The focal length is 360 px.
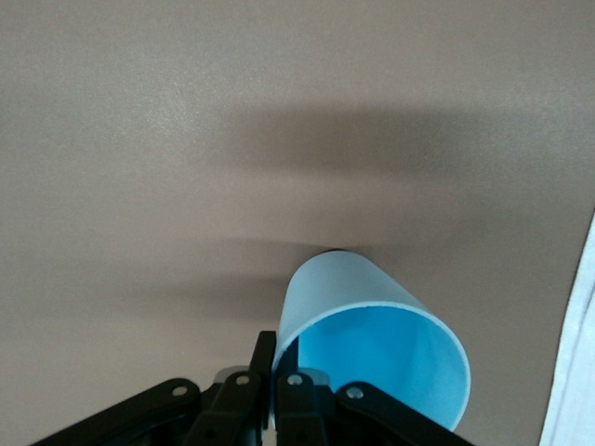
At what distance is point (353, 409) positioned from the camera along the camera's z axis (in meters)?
0.103

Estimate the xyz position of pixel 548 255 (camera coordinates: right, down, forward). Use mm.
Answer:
(144, 17, 207)

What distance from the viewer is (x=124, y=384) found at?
0.227m

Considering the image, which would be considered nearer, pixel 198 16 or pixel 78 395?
pixel 198 16

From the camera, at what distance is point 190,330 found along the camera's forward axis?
218 millimetres

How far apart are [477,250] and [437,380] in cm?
8.6

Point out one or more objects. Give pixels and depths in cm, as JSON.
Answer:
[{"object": "blue cup", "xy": [371, 351], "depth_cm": 19.9}]

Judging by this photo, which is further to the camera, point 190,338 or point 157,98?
point 190,338

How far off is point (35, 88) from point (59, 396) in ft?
0.612

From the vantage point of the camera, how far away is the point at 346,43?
177 millimetres

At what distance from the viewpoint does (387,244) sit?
0.205 meters

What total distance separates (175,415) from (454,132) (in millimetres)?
179

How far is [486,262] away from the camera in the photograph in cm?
20.8

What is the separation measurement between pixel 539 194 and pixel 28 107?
0.905 feet

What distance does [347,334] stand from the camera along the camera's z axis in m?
0.216

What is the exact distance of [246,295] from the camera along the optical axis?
0.212 metres

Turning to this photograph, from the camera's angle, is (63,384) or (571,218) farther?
(63,384)

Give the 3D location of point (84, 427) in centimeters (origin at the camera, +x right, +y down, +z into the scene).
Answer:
(-5.6, 5.2, 9.3)
